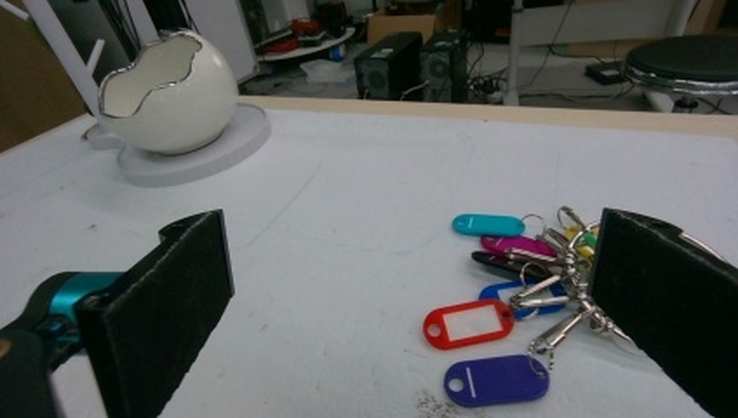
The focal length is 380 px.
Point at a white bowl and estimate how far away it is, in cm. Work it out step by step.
Pixel: (167, 98)
Edges: (123, 137), (223, 59)
Apparent size = √((223 - 123)² + (137 - 59)²) = 127 px
Real size ≈ 12.1 cm
Depth = focal length × real size / apparent size = 380 × 12.1 / 127 = 36.2 cm
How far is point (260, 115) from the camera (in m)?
0.44
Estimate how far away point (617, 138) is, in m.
0.32
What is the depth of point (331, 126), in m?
0.42
